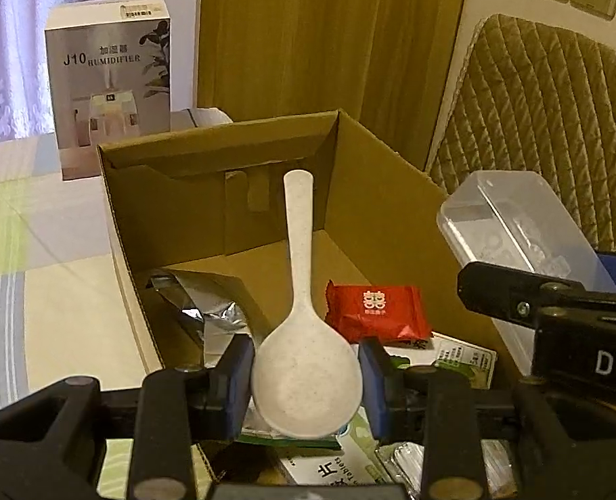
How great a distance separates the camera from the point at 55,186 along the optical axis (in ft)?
1.704

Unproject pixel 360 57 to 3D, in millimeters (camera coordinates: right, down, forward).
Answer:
(87, -318, 796)

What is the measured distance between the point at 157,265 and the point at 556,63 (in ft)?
2.045

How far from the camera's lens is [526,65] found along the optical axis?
27.49 inches

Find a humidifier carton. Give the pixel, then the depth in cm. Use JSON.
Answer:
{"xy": [109, 85], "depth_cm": 48.3}

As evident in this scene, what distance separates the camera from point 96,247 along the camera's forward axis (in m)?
0.450

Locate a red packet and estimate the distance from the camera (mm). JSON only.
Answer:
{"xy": [376, 312], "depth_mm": 314}

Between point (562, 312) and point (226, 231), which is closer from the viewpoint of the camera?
point (562, 312)

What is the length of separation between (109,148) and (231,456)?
9.09 inches

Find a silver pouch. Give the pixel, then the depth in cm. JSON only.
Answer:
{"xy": [204, 308], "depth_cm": 31.0}

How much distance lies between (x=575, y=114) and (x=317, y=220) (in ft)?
1.430

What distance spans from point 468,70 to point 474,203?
0.689m

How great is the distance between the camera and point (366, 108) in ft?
2.853

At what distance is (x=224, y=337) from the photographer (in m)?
0.293

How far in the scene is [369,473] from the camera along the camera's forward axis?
10.40 inches

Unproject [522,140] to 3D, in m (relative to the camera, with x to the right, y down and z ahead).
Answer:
(0.336, -0.169, 0.730)

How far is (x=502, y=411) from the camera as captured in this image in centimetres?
9.2

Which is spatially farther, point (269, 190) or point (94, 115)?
point (94, 115)

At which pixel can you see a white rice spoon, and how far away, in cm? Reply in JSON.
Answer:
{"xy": [303, 329], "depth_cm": 16.5}

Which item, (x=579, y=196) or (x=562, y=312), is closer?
(x=562, y=312)

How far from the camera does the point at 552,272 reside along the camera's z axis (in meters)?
0.174

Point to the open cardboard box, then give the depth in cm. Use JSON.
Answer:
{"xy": [380, 173], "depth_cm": 40.0}
